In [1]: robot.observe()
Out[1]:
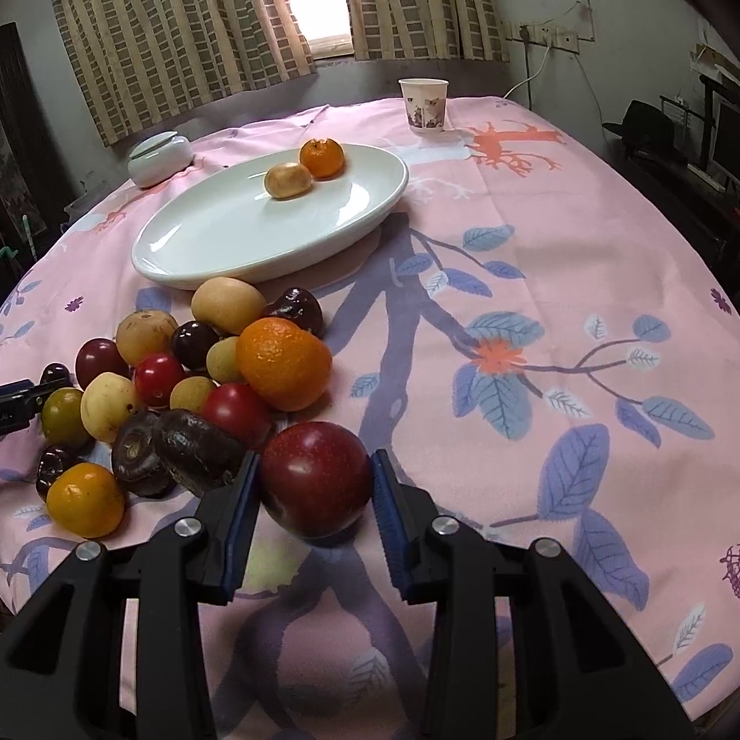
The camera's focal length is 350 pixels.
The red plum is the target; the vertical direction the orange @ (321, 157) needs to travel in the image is down.
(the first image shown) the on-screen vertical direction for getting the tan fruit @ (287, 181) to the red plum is down
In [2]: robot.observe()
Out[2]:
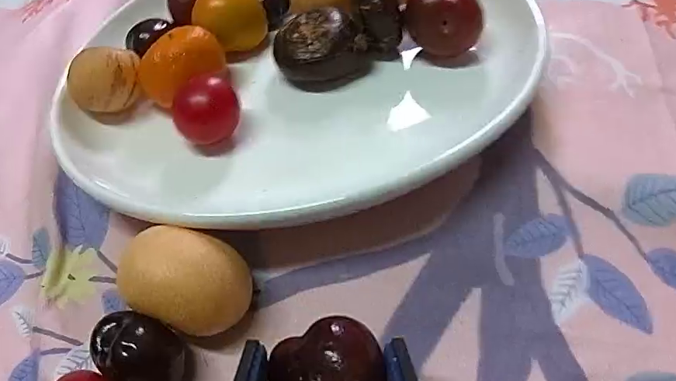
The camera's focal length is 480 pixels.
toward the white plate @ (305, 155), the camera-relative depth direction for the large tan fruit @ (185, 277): farther
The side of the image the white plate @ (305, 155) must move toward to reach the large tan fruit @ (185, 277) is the left.
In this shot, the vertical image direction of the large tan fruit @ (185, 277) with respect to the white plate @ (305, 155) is down.
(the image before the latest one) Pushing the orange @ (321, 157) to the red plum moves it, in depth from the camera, closer
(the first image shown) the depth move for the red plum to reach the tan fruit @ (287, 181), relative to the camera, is farther
